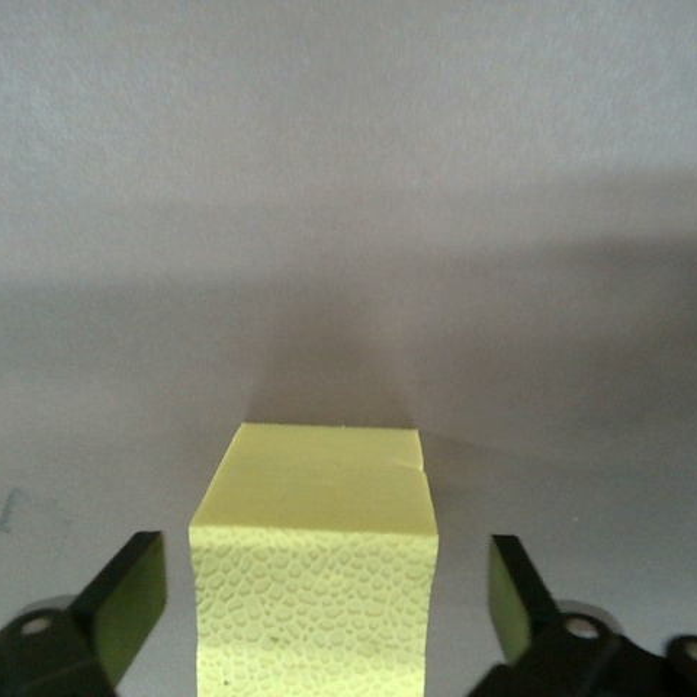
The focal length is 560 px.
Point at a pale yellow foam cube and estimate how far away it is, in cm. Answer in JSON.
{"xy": [314, 533], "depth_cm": 13.2}
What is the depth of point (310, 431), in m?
0.187
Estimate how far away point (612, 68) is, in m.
0.159
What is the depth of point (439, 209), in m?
0.170
